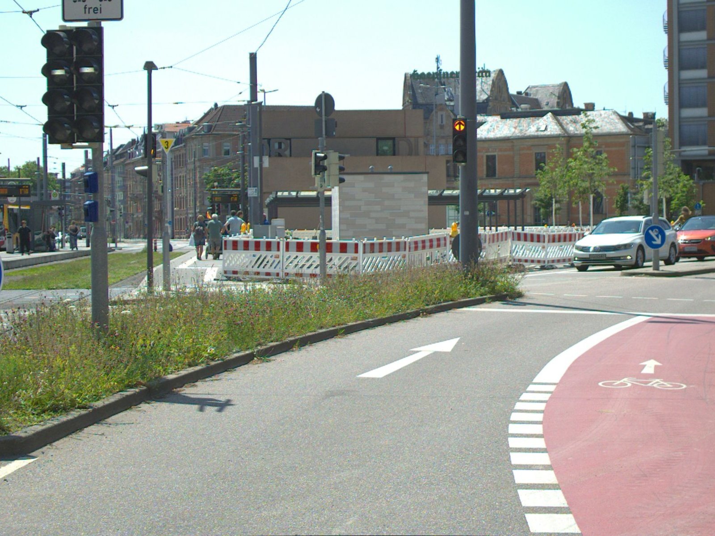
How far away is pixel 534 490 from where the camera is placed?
8.91m

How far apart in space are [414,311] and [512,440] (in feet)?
38.6

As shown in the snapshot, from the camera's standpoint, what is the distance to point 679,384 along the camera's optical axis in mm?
14564

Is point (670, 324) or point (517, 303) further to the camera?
point (517, 303)

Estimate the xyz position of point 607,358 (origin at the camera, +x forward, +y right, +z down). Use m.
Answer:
(17.26, 2.83, 1.01)

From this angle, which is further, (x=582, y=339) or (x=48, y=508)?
(x=582, y=339)

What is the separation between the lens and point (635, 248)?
4127cm

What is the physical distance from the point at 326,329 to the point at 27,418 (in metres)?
8.32

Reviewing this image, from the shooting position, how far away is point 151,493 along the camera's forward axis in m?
8.71

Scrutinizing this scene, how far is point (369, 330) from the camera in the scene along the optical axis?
66.5 ft

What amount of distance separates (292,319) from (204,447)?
774cm

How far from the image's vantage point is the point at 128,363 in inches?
465

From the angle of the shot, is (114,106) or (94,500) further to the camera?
(114,106)

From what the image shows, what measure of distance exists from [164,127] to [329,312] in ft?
40.6

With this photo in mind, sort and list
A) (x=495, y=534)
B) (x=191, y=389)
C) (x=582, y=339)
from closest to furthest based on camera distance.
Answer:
(x=495, y=534) < (x=191, y=389) < (x=582, y=339)

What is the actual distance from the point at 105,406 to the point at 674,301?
18033mm

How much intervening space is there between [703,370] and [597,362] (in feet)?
4.03

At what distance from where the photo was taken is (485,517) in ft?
26.6

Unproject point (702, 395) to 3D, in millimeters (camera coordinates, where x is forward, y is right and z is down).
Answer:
(13856, 3121, 1146)

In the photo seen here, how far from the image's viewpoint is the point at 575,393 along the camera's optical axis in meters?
13.9

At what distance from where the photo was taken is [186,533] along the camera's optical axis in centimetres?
765

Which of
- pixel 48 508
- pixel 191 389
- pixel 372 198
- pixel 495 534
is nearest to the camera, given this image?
pixel 495 534

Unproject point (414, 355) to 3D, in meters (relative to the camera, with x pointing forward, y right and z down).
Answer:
(17.33, 0.65, 0.98)
